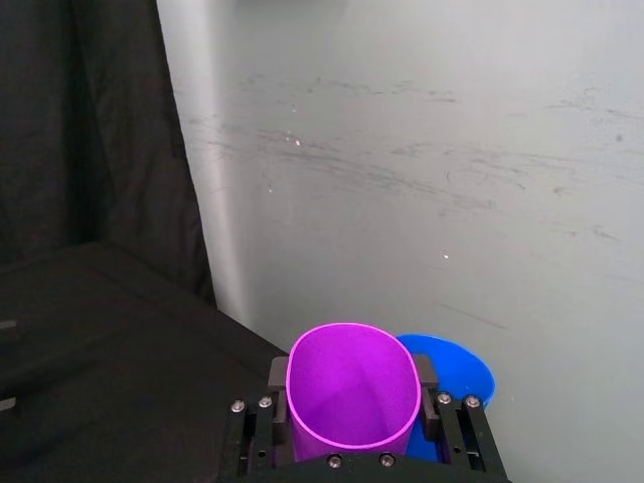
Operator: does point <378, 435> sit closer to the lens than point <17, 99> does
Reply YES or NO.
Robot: YES
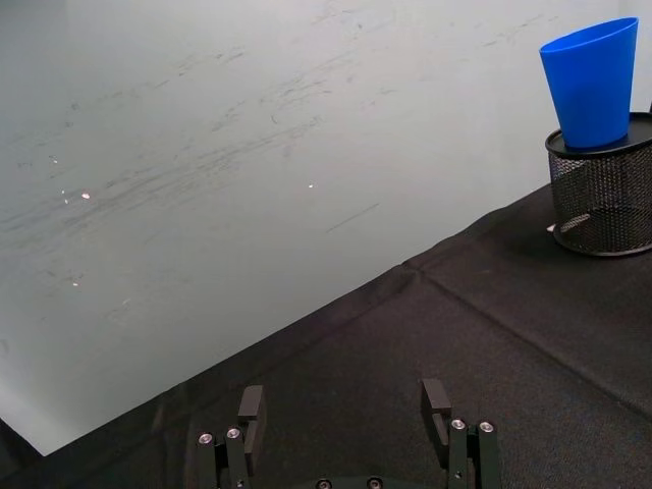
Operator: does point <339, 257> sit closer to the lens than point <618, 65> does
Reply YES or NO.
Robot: NO
